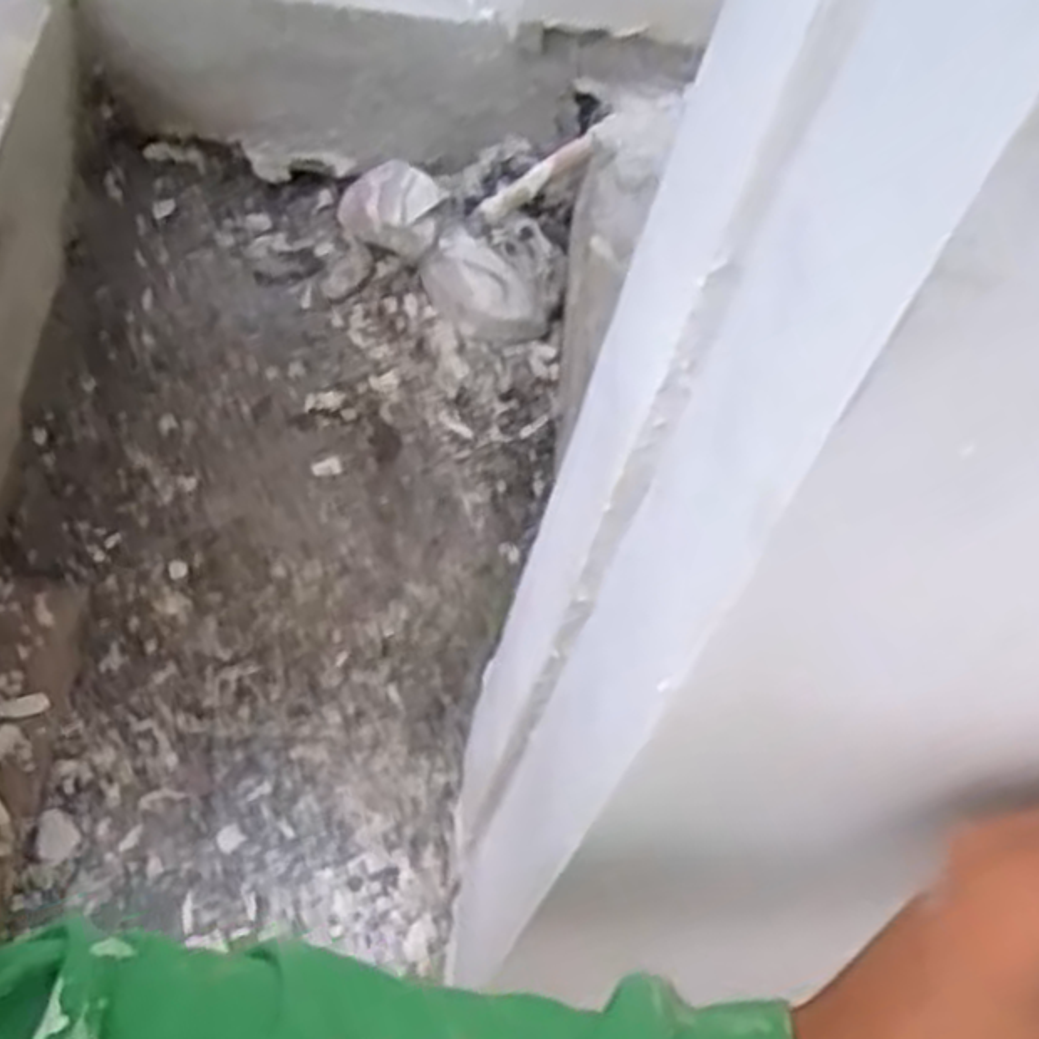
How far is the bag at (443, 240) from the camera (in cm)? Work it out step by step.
Edge pixels: (357, 178), (541, 335)
Physical size ≈ 21.6 cm
Apparent size = sqrt((541 - 357)^2 + (335 - 178)^2) = 242 px
Focal length ≈ 1260 px
Depth = focal length * physical size / apparent size = 1260 * 21.6 / 242 = 112.5 cm
